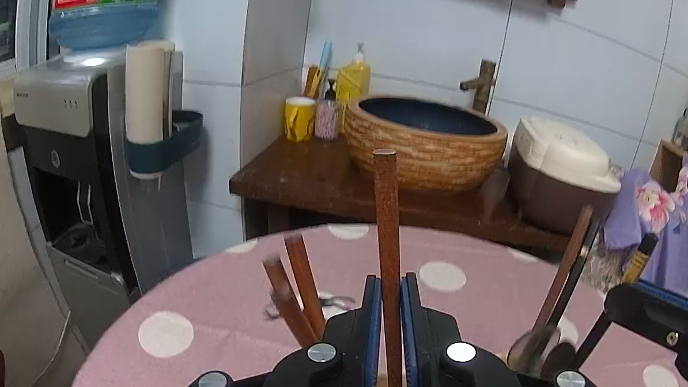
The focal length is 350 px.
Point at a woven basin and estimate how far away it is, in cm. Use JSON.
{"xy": [446, 147], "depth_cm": 66.1}
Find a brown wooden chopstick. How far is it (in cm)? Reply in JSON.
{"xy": [296, 248], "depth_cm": 14.1}
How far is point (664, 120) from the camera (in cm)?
98.8
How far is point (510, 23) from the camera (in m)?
0.928
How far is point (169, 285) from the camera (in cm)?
38.5
